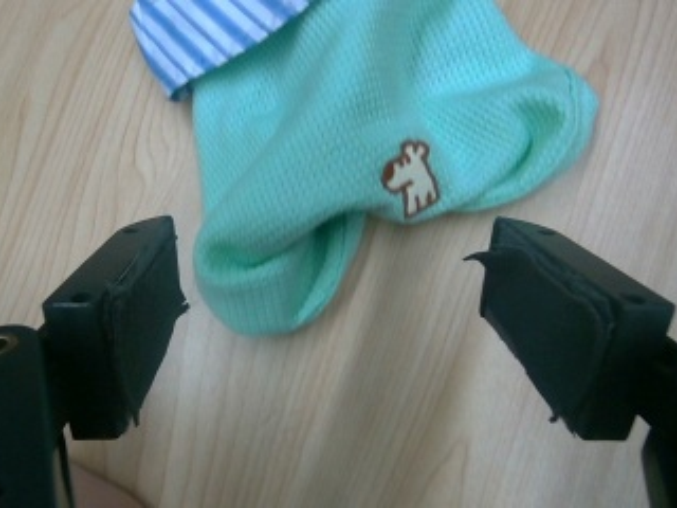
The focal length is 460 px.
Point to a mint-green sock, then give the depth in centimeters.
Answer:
(358, 138), 14.5 centimeters

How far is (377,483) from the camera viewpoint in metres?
0.16

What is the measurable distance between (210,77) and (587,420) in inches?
6.54

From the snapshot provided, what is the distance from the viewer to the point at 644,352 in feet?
0.24

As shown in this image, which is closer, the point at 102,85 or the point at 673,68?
the point at 673,68

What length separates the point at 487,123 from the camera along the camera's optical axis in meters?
0.16

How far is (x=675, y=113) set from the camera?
166mm

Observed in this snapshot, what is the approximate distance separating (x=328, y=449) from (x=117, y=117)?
16.5 centimetres

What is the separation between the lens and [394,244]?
0.17 m

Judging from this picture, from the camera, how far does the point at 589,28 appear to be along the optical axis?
0.18 m

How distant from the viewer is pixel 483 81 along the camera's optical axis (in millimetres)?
169

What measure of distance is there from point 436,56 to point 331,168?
0.218 feet

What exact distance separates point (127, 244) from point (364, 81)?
0.309 feet

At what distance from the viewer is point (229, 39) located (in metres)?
0.17

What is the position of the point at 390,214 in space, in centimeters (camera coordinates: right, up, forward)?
(1.7, 1.3, 15.2)

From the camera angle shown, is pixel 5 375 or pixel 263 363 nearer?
pixel 5 375

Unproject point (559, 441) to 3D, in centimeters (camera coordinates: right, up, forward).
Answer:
(7.1, -6.0, 15.3)

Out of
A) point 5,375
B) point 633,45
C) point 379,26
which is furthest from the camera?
point 633,45
